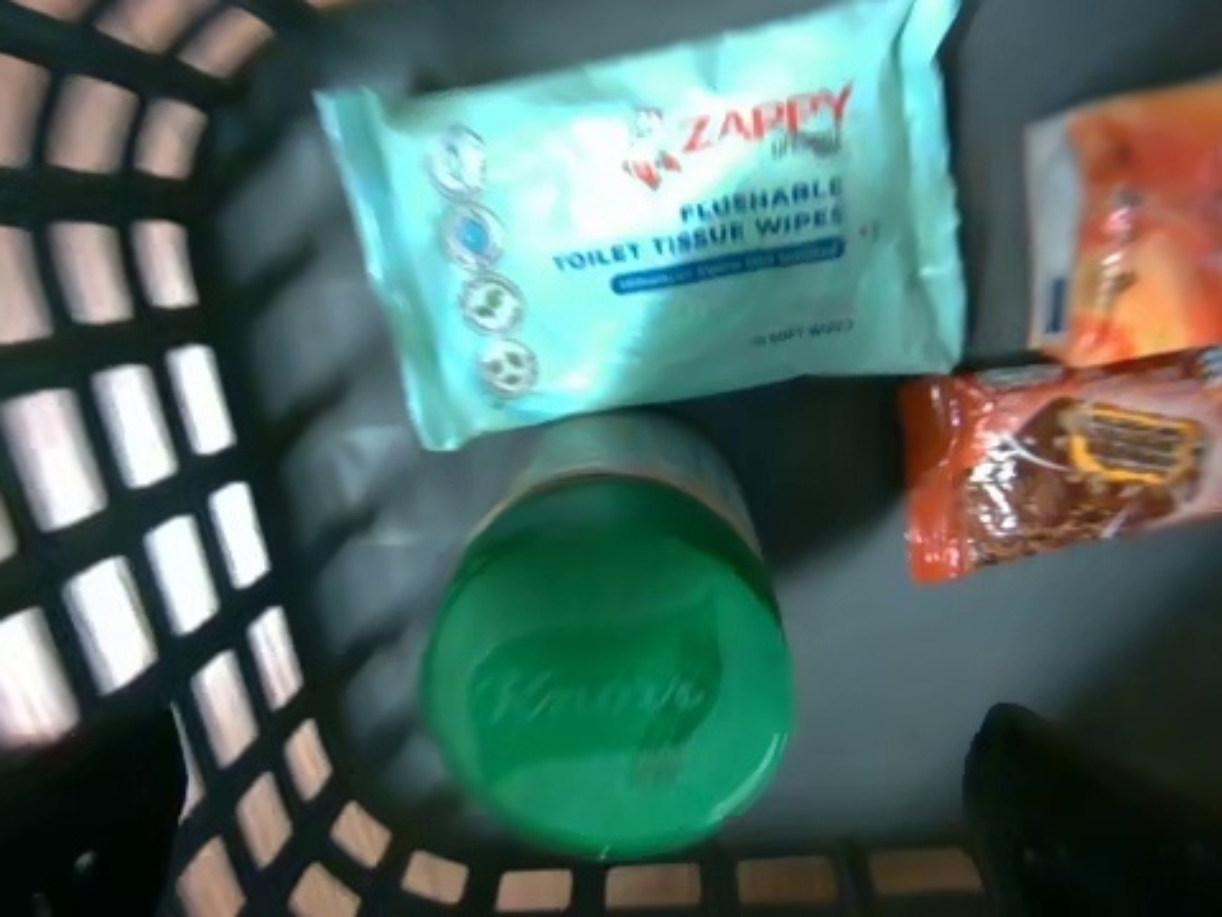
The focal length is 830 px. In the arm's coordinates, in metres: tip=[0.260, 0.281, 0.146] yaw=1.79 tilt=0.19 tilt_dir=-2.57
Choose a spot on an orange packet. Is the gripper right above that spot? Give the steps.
Orange packet: at (1210, 215)
Where the gripper would land: (578, 588)
Gap right in the image ≈ 0.120 m
Gap up in the image ≈ 0.062 m
Image right, in the arm's axes = (cos(yaw), sin(yaw)) = (cos(1.79), sin(1.79)) = (-0.217, 0.976)
Image up, in the arm's axes = (-sin(yaw), cos(yaw)) = (-0.976, -0.217)
Move = gap right * image right + gap up * image up = 0.120 * (-0.217, 0.976) + 0.062 * (-0.976, -0.217) = (-0.087, 0.104) m
Target = tip + move = (0.260, 0.281) + (-0.087, 0.104) = (0.173, 0.385) m
Length of the move = sqrt((-0.087)^2 + 0.104^2) = 0.136 m
Lined up (within 0.02 m)? 0.136 >= 0.02, so no
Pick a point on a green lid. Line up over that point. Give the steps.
Green lid: at (609, 673)
Where the gripper would land: (578, 588)
Gap right in the image ≈ 0.006 m
Gap up in the image ≈ -0.016 m
Image right, in the arm's axes = (cos(yaw), sin(yaw)) = (cos(1.79), sin(1.79)) = (-0.217, 0.976)
Image up, in the arm's axes = (-sin(yaw), cos(yaw)) = (-0.976, -0.217)
Move = gap right * image right + gap up * image up = 0.006 * (-0.217, 0.976) + (-0.016) * (-0.976, -0.217) = (0.014, 0.009) m
Target = tip + move = (0.260, 0.281) + (0.014, 0.009) = (0.274, 0.290) m
Length of the move = sqrt(0.014^2 + 0.009^2) = 0.017 m
Lined up before moving (within 0.02 m)? 0.017 < 0.02, so yes
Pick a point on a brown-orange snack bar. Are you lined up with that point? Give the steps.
Brown-orange snack bar: at (1121, 459)
Where the gripper would land: (578, 588)
Gap right in the image ≈ 0.121 m
Gap up in the image ≈ 0.008 m
Image right, in the arm's axes = (cos(yaw), sin(yaw)) = (cos(1.79), sin(1.79)) = (-0.217, 0.976)
Image up, in the arm's axes = (-sin(yaw), cos(yaw)) = (-0.976, -0.217)
Move = gap right * image right + gap up * image up = 0.121 * (-0.217, 0.976) + 0.008 * (-0.976, -0.217) = (-0.034, 0.116) m
Target = tip + move = (0.260, 0.281) + (-0.034, 0.116) = (0.226, 0.397) m
Length of the move = sqrt((-0.034)^2 + 0.116^2) = 0.121 m
Lined up (within 0.02 m)? 0.121 >= 0.02, so no
